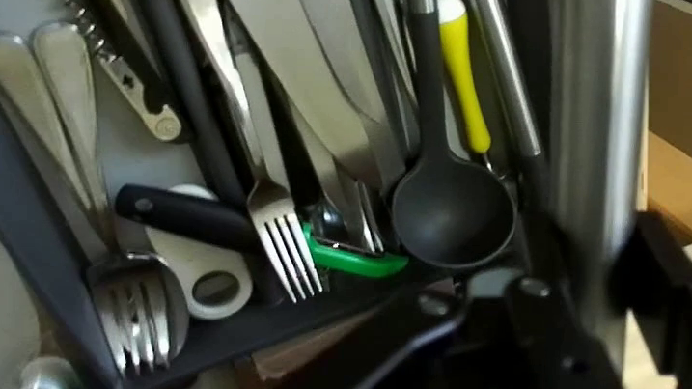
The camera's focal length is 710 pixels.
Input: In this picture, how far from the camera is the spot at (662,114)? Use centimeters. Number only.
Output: 106.6
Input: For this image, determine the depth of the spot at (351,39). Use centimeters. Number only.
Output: 42.9
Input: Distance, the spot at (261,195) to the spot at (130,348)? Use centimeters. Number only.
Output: 13.1
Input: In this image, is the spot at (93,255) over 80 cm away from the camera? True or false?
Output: False
